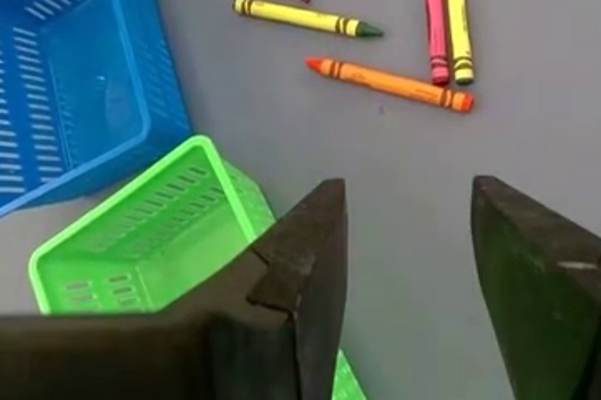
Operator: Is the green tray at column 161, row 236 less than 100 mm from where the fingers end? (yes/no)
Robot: No.
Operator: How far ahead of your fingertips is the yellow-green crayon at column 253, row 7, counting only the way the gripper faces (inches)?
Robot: Around 8.3 in to go.
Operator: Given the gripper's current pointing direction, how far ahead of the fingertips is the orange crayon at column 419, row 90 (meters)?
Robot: 0.157 m from the fingertips.
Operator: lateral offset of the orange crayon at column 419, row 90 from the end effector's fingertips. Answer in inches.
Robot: Roughly 0.8 in to the right.
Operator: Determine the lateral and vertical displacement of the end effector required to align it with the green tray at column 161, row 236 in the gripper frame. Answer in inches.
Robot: It's 4.6 in to the left and 4.2 in down.
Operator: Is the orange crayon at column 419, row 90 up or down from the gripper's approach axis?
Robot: Move the gripper down.
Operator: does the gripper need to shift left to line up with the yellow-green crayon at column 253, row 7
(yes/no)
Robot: Yes.
